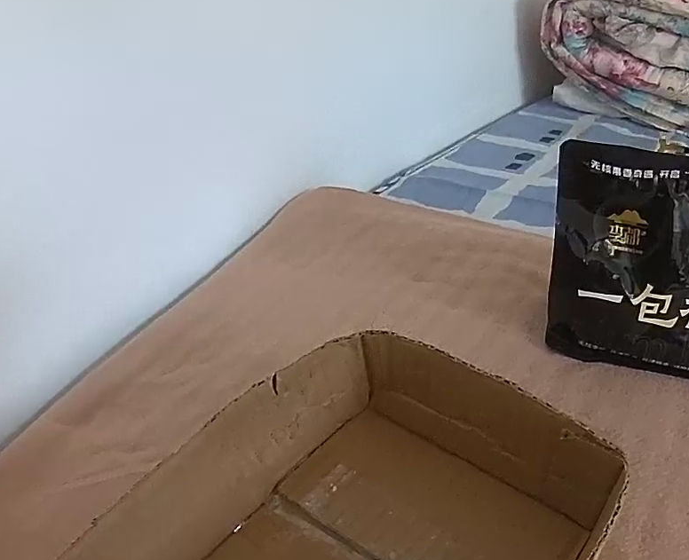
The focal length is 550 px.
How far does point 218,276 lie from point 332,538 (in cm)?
29.9

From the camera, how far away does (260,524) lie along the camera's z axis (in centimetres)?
26.6

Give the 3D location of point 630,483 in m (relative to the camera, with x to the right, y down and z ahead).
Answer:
(0.162, 0.107, 0.262)

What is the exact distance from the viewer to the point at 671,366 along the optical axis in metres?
0.33

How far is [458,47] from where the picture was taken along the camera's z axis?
0.80 meters

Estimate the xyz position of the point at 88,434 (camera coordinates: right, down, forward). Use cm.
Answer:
(-18.3, 10.0, 34.7)

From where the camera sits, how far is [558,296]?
1.120 feet

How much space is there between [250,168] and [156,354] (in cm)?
21.7

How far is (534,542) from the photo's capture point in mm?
235

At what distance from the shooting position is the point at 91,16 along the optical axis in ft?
1.19

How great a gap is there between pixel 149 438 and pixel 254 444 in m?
0.11

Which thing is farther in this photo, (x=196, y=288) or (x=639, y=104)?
(x=639, y=104)

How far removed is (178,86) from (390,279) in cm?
25.3

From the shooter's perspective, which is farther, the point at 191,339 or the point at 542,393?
the point at 191,339

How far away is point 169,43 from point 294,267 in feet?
0.77

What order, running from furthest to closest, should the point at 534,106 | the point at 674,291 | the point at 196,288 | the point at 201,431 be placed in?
the point at 534,106, the point at 196,288, the point at 674,291, the point at 201,431

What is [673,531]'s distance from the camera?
0.754ft

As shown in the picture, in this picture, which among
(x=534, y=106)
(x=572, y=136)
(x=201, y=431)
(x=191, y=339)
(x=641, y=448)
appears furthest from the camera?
(x=534, y=106)

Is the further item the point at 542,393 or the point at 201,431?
the point at 542,393

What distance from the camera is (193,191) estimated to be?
48.7 cm

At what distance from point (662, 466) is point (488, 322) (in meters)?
0.17

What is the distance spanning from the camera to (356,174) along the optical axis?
0.67 m

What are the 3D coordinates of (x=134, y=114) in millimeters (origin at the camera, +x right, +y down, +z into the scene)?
(-171, -145, 419)
